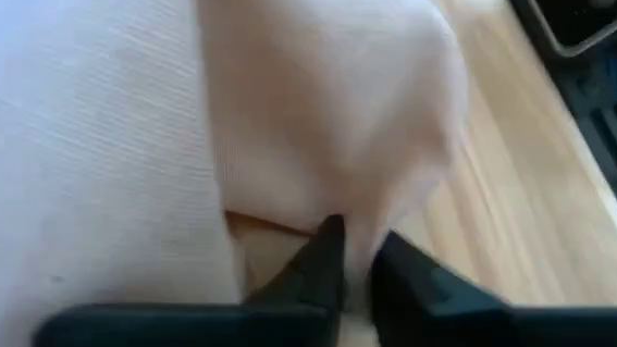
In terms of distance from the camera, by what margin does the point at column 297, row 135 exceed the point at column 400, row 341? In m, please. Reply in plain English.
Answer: My estimate is 0.033 m.
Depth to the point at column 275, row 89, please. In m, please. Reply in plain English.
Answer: I'd say 0.104 m.
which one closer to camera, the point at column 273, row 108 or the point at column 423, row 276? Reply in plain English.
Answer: The point at column 423, row 276, it seems.
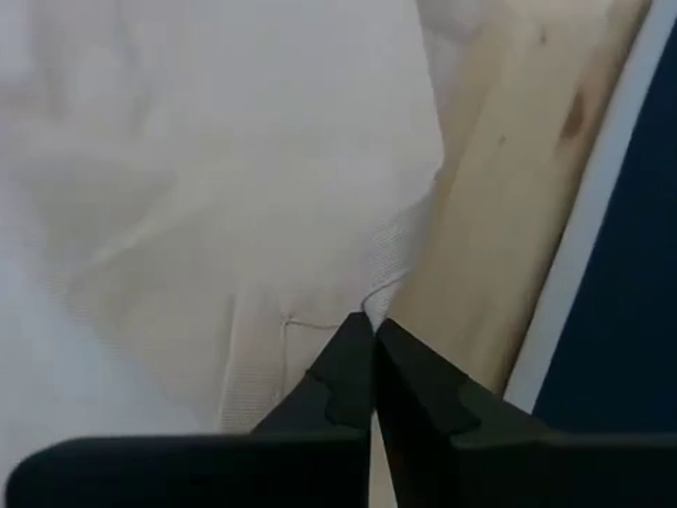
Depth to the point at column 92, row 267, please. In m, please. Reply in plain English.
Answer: I'd say 0.163 m.
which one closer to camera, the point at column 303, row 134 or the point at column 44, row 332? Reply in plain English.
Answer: The point at column 44, row 332, it seems.
